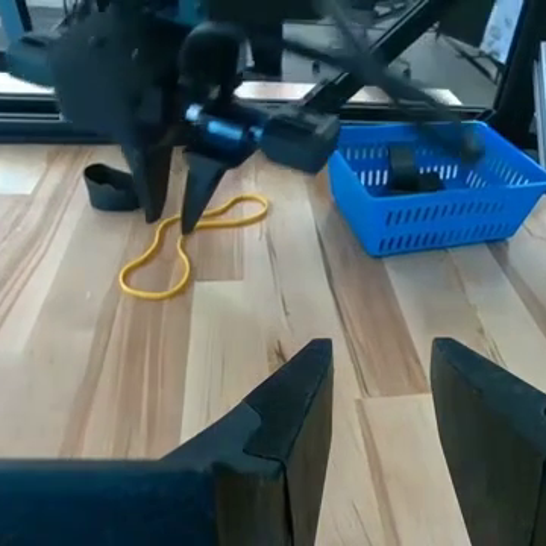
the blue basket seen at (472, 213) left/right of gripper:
right
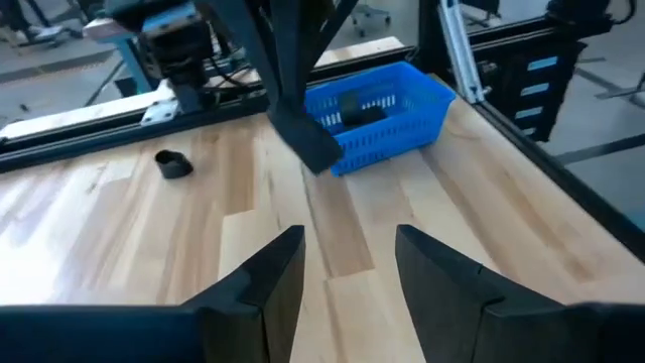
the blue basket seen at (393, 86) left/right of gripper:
right
